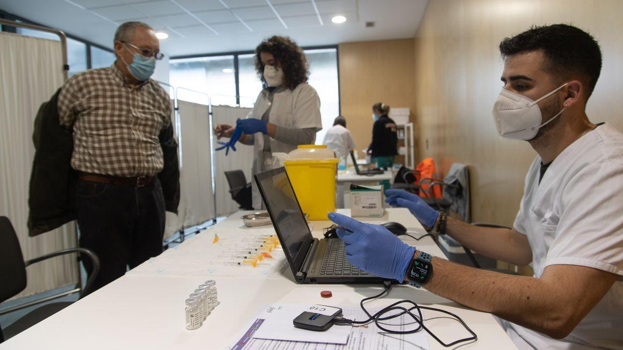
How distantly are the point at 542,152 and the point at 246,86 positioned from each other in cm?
639

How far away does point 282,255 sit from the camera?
1136 millimetres

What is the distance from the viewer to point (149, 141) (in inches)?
74.7

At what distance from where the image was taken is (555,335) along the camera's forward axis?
74 centimetres

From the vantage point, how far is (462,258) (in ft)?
8.86

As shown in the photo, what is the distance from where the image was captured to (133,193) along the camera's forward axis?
183 cm

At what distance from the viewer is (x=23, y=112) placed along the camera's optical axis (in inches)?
90.8

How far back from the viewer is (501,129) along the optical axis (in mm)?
1212

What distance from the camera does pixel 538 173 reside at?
120cm

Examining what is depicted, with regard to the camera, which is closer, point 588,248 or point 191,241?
point 588,248

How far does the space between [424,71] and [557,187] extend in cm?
492

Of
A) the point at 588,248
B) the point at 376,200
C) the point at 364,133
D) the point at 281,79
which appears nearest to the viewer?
the point at 588,248

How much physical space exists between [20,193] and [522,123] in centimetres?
279

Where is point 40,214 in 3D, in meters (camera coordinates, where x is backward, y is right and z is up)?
(-1.78, -1.32, -0.19)

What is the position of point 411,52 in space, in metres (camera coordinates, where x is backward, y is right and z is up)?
(-6.61, 1.81, 2.23)

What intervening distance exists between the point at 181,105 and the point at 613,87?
3.84 meters

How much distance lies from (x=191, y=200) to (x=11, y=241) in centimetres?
303

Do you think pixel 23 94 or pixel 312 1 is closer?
pixel 23 94

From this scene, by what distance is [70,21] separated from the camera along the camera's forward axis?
195 inches

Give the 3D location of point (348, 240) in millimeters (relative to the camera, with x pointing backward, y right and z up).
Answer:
(-859, 88, -155)

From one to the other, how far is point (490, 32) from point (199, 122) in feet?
10.9

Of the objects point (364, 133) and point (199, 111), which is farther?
point (364, 133)

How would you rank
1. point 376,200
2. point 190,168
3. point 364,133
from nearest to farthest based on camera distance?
1. point 376,200
2. point 190,168
3. point 364,133
